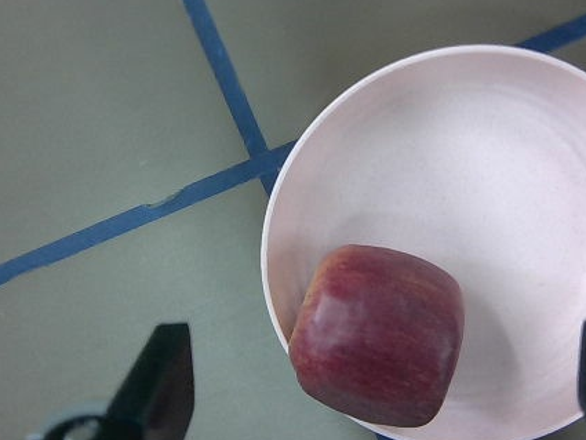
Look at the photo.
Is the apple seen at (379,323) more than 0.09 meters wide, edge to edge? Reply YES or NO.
NO.
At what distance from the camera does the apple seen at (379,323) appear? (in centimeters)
It's roughly 25.6 centimeters from the lens.
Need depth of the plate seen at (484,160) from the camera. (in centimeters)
Its depth is about 31.4 centimeters.
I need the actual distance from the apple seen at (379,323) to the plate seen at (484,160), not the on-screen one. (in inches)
roughly 4.1 inches
